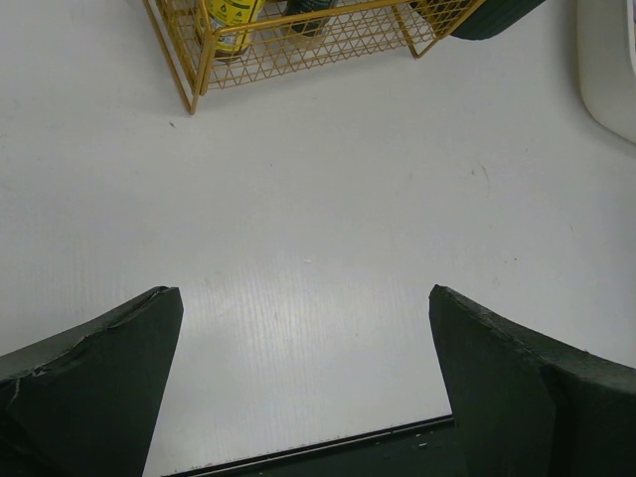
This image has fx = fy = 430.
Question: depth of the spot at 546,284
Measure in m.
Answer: about 0.465 m

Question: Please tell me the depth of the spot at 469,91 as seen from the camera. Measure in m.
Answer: about 0.478 m

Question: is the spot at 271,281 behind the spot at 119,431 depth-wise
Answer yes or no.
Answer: yes

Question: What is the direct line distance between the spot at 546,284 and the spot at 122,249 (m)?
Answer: about 0.420 m

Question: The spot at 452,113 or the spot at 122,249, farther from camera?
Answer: the spot at 452,113

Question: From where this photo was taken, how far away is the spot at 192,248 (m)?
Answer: about 0.346 m

